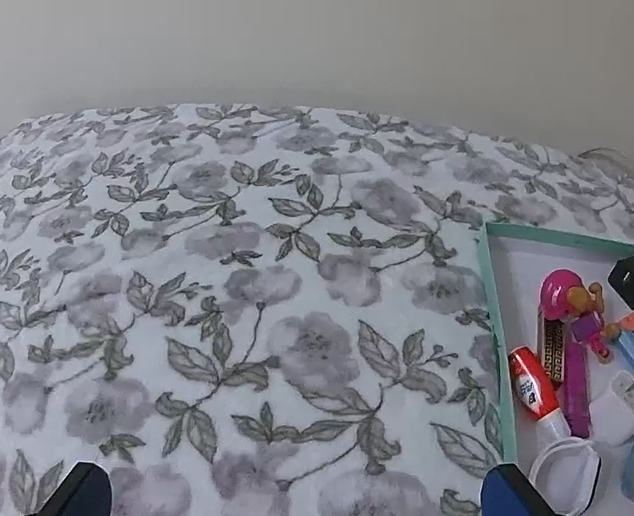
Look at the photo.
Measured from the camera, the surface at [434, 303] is 36.7 centimeters away.
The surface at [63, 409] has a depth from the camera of 30.0 centimeters.
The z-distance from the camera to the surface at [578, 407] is 28.0 centimeters.
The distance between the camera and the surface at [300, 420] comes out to 29.6 centimeters.
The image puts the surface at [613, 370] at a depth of 31.0 centimeters.
